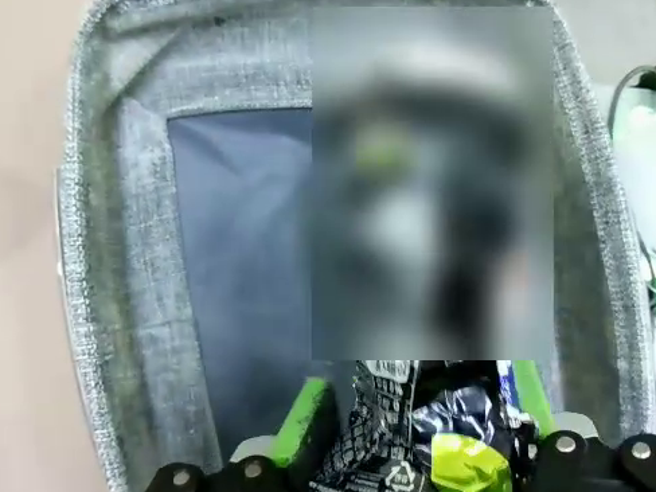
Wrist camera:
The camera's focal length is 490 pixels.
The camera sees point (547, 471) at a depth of 0.090m.
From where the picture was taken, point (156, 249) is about 0.224m away.
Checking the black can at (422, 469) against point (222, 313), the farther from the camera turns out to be point (222, 313).
